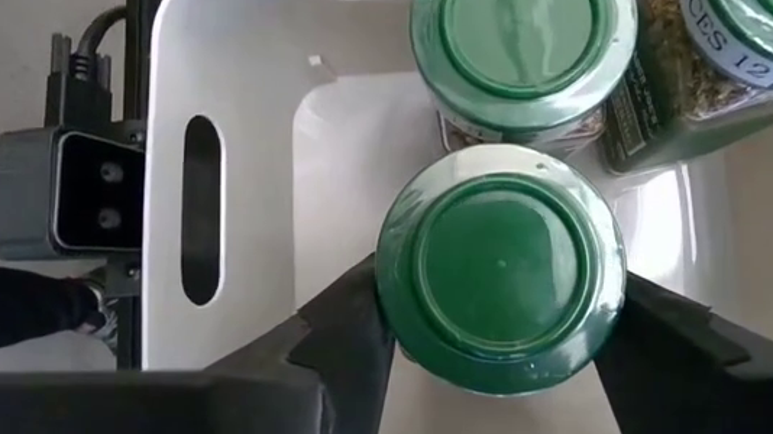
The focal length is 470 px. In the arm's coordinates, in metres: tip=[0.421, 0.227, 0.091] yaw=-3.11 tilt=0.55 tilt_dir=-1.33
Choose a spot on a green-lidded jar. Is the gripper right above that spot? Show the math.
Green-lidded jar: at (503, 268)
Spot straight below the gripper: (490, 273)
Gap right in the picture ≈ 0.003 m
Gap up in the picture ≈ 0.000 m
Picture right, in the arm's axes = (cos(yaw), sin(yaw)) = (cos(-3.11), sin(-3.11)) = (-1.000, -0.032)
Picture up, in the arm's axes = (-sin(yaw), cos(yaw)) = (0.032, -1.000)
Move = gap right * picture right + gap up * picture up = 0.003 * (-1.000, -0.032) + 0.000 * (0.032, -1.000) = (-0.003, 0.000) m
New position = tip + move = (0.421, 0.227) + (-0.003, 0.000) = (0.418, 0.227) m
Distance to move = sqrt((-0.003)^2 + 0.000^2) = 0.003 m
Lined up (within 0.02 m)? 0.003 < 0.02, so yes
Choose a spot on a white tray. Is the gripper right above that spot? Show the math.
White tray: at (243, 103)
Spot straight below the gripper: (490, 273)
Gap right in the picture ≈ -0.087 m
Gap up in the picture ≈ 0.060 m
Picture right, in the arm's axes = (cos(yaw), sin(yaw)) = (cos(-3.11), sin(-3.11)) = (-1.000, -0.032)
Picture up, in the arm's axes = (-sin(yaw), cos(yaw)) = (0.032, -1.000)
Move = gap right * picture right + gap up * picture up = -0.087 * (-1.000, -0.032) + 0.060 * (0.032, -1.000) = (0.089, -0.057) m
New position = tip + move = (0.421, 0.227) + (0.089, -0.057) = (0.510, 0.170) m
Distance to move = sqrt(0.089^2 + (-0.057)^2) = 0.106 m
Lined up (within 0.02 m)? 0.106 >= 0.02, so no
